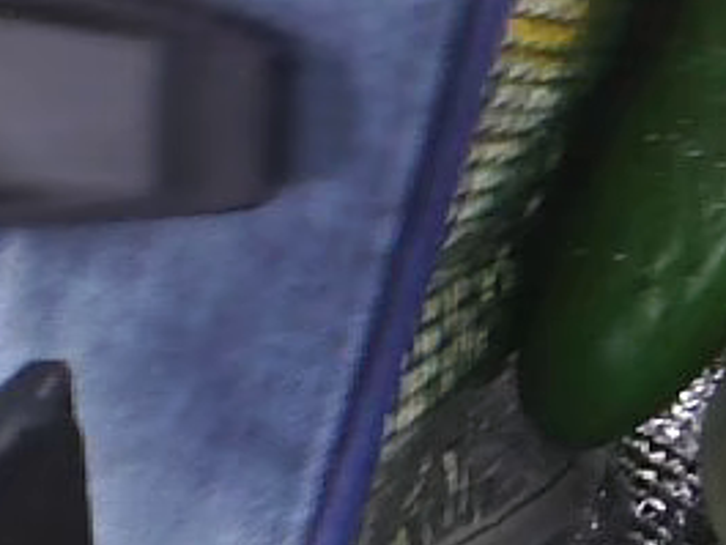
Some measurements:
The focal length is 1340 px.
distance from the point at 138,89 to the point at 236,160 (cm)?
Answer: Roughly 1.2 centimetres.
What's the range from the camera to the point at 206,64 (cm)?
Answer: The point at 206,64 sits about 13.5 centimetres away.
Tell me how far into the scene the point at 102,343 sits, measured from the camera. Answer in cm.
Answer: Estimated at 15.8 centimetres.
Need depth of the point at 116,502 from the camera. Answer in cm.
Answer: Roughly 16.0 centimetres from the viewpoint.
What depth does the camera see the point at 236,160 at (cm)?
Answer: Its depth is about 13.8 centimetres.
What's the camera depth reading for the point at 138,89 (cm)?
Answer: About 13.7 centimetres from the camera.
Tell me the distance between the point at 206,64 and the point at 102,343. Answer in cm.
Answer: Just about 4.0 centimetres.
